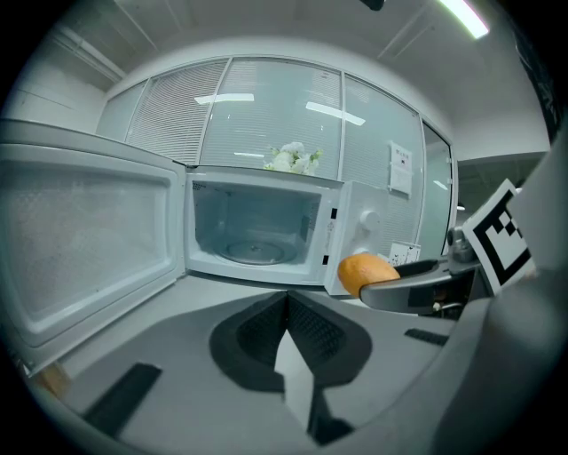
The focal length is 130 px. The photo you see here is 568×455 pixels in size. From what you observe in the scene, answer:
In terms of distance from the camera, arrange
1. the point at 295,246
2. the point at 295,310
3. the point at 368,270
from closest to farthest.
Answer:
the point at 295,310 → the point at 368,270 → the point at 295,246

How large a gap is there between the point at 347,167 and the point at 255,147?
0.715 metres

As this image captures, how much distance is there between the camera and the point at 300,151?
328 millimetres

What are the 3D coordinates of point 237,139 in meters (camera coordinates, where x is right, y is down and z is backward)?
(-0.347, -0.643, -0.848)

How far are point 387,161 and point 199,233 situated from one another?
1.447 metres

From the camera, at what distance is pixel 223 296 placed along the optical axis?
236mm

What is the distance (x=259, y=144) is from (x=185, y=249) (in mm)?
889

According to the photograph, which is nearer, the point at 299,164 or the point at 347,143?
the point at 299,164

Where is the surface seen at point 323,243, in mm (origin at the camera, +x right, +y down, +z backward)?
(82, 36, -278)

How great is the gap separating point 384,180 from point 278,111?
1.053 meters

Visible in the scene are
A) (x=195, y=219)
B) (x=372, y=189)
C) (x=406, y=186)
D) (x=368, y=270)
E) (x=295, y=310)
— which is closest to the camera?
(x=295, y=310)

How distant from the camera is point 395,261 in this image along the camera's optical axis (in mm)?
327

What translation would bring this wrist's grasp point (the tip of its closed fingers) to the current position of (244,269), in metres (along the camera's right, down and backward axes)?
(-0.096, 0.040, -0.169)

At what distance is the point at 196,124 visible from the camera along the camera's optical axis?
0.801 meters

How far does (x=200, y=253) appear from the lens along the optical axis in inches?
11.84

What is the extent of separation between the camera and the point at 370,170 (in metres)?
0.962

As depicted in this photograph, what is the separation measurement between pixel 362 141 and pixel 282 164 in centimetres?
104.7

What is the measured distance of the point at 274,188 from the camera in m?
0.260

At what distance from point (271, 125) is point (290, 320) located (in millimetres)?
1123

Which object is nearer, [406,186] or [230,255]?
[230,255]

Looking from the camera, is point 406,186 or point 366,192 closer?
point 366,192

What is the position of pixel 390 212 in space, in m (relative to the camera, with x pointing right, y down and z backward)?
(0.968, -0.129, -1.037)

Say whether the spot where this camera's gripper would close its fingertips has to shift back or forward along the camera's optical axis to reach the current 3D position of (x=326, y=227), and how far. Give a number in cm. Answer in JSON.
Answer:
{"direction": "forward", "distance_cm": 16.3}

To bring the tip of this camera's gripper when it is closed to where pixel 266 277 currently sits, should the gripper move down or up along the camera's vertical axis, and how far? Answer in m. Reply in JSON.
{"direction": "down", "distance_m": 0.059}

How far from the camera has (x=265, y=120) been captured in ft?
2.760

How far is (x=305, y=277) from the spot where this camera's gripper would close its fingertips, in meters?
0.190

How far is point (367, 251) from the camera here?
24.6 centimetres
